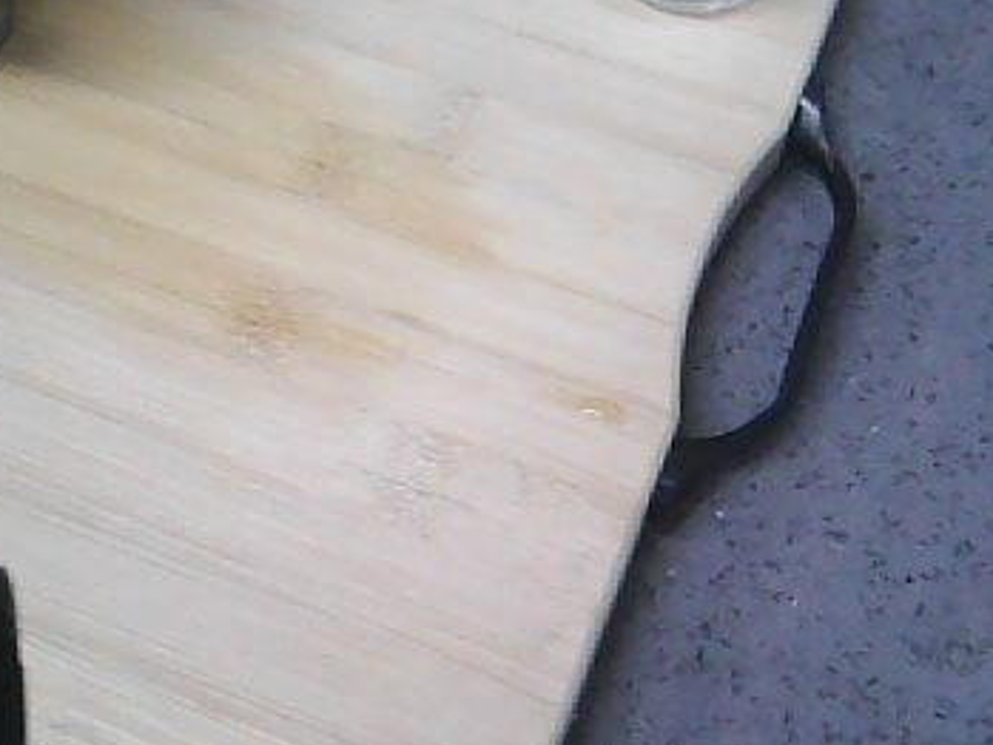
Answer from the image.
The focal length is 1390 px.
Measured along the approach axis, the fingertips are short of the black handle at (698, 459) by 14.4 cm.
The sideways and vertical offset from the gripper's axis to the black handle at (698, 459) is 2.8 cm to the right and 5.8 cm down.
